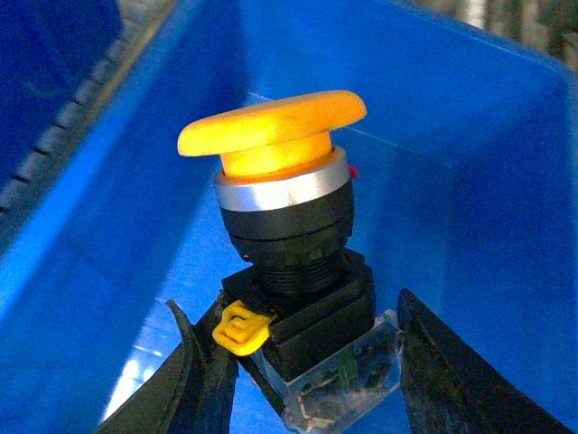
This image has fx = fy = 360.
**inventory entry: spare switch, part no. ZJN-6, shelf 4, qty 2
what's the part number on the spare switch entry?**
the part number is ZJN-6.

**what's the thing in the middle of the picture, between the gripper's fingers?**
a black device with an orange top

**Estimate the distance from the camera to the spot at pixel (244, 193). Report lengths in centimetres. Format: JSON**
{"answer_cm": 7}

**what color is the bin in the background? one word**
blue

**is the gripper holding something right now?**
yes, it is

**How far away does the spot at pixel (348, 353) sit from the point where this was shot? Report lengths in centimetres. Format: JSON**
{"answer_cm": 9}

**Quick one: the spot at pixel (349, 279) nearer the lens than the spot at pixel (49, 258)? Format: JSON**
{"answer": true}

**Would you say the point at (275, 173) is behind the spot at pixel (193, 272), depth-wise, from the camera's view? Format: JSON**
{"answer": false}

